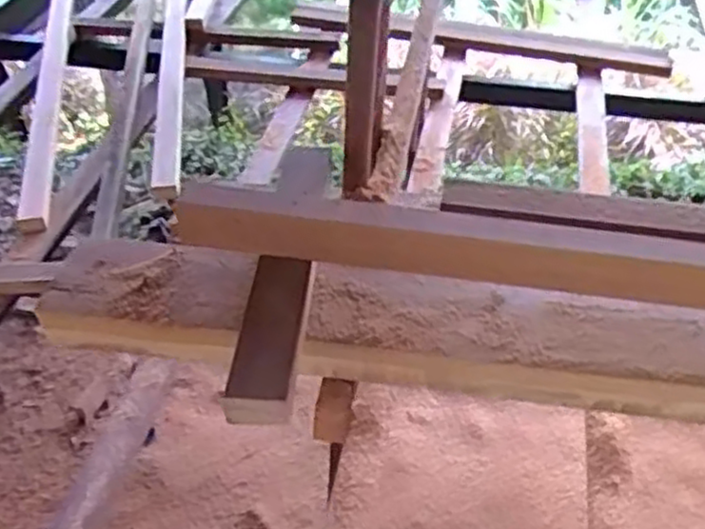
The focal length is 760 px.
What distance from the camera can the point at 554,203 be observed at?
1.114m

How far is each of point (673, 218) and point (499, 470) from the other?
5.340ft

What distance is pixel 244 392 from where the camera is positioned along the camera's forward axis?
846 mm

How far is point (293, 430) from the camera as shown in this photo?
2645mm

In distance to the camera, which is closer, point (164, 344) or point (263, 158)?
point (164, 344)

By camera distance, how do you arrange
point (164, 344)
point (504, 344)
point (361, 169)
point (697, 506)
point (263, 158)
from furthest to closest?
point (263, 158)
point (697, 506)
point (361, 169)
point (164, 344)
point (504, 344)

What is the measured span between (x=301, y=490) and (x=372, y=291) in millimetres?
1686

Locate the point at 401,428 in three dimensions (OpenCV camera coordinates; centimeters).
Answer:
(17.7, 58.6, 272.1)

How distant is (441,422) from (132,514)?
1.087m

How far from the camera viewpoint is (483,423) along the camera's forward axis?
8.752 ft

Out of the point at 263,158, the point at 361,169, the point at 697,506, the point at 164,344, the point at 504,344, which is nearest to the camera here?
the point at 504,344

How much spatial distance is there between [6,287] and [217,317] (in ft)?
4.475

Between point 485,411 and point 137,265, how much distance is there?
1.873m

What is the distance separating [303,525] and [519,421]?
820 millimetres

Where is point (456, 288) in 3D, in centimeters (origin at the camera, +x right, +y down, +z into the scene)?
(13.4, 3.1, 97.8)

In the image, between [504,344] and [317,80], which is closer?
[504,344]

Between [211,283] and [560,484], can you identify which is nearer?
[211,283]

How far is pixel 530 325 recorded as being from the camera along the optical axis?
3.086 ft

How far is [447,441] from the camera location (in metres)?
2.638

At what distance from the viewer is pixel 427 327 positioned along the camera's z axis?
37.48 inches

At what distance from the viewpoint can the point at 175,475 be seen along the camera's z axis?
2.628 m

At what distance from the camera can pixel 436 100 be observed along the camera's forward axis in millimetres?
2709

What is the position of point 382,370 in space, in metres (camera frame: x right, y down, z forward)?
(0.038, 0.132, 0.952)
